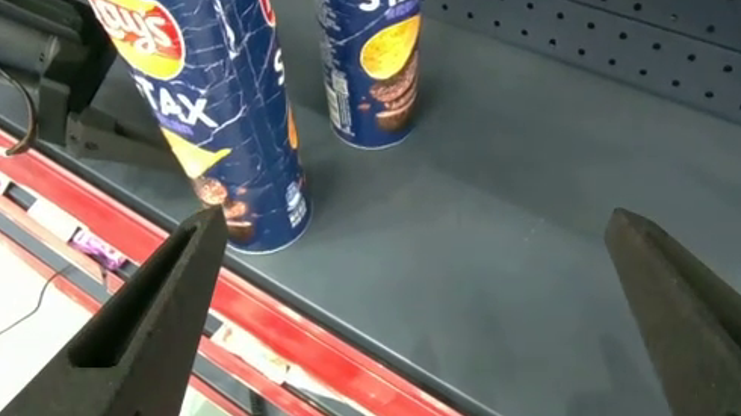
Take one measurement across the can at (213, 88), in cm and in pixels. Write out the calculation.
Actual span ≈ 6.2 cm
Opposite edges: (157, 120), (281, 50)
Span in the image = √((281 - 157)² + (120 - 50)²) = 142 px
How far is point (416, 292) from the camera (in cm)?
30.0
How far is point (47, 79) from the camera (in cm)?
29.7
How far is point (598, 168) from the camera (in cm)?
35.5
